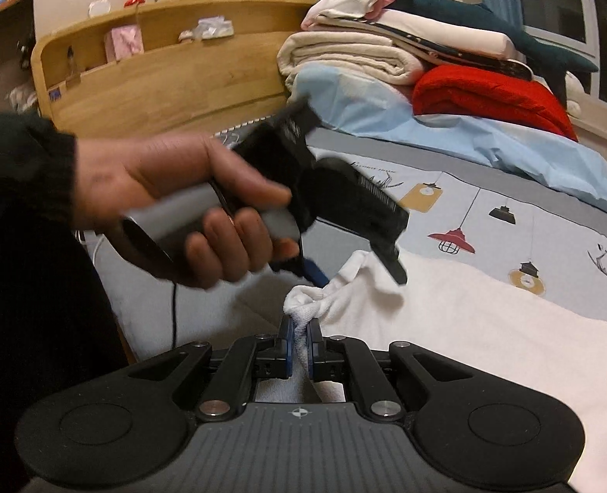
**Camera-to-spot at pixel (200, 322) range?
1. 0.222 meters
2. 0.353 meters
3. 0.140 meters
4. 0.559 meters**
2

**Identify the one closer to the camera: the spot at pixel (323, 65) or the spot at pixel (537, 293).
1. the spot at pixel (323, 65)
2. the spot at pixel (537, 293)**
2

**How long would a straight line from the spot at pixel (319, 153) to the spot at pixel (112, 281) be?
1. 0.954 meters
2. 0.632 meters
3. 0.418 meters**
2

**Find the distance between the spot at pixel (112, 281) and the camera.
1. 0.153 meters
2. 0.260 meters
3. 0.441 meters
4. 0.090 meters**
3

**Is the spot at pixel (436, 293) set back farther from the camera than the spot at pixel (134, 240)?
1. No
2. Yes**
2

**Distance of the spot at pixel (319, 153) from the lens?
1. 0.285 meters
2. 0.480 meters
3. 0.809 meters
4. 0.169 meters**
3

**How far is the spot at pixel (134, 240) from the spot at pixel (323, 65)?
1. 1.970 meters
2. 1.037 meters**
2

